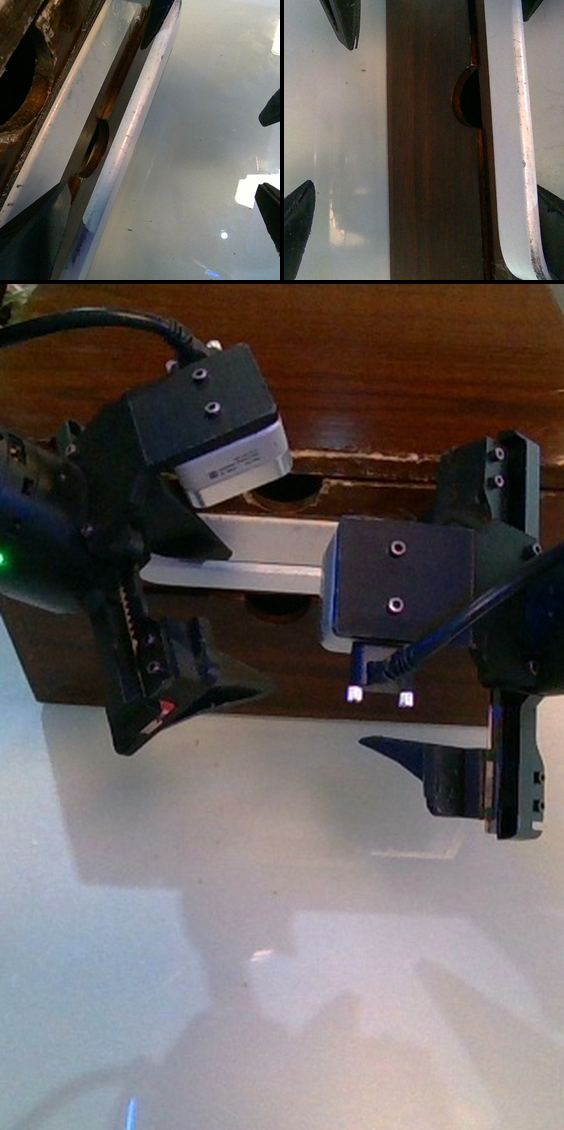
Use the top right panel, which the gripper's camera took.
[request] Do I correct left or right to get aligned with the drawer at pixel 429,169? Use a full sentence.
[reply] The drawer at pixel 429,169 is positioned to the gripper's right.
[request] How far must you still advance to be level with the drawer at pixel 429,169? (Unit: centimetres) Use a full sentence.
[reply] Counting only the direction the gripper points, the drawer at pixel 429,169 is ahead of the jaw tips by 6.9 centimetres.
